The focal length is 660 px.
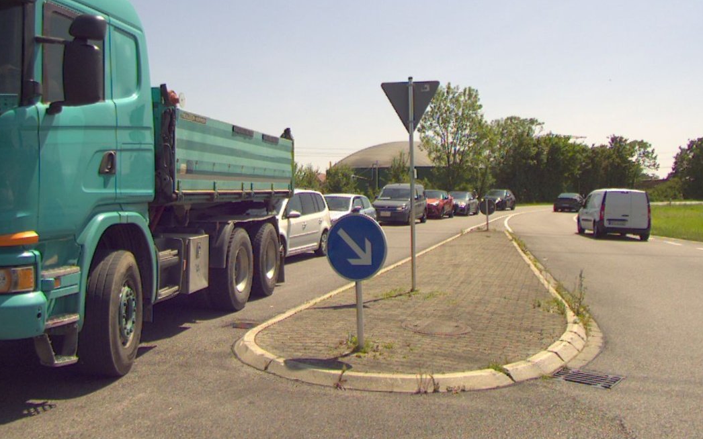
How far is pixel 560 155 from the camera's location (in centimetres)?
8010

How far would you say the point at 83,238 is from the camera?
5.00 metres

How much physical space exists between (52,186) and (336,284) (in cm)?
617

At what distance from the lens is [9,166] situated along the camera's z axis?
4.27 metres

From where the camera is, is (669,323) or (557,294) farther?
(557,294)

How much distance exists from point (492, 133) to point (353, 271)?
180 feet

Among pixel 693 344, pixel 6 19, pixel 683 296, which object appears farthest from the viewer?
pixel 683 296

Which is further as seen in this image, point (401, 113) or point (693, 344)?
point (401, 113)

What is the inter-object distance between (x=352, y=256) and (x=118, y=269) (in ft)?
6.99

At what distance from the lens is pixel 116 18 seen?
18.2ft

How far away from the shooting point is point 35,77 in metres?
4.44

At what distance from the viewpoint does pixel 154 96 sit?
6434mm

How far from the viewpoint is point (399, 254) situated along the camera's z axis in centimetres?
1589

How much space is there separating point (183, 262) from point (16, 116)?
3179 millimetres

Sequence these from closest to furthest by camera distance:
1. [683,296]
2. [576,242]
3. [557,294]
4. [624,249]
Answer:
[557,294], [683,296], [624,249], [576,242]

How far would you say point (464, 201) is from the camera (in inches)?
1660

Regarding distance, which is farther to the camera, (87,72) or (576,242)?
(576,242)

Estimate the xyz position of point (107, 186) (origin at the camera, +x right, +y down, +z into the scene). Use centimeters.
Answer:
(-205, -26, 534)

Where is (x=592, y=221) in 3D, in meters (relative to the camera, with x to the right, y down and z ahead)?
(8.71, 0.05, 25.90)

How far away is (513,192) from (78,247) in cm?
6878

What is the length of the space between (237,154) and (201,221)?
0.96 m

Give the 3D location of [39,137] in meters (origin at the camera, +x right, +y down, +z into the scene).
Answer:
(-2.22, -0.56, 4.45)

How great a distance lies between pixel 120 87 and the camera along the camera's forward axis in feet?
18.3
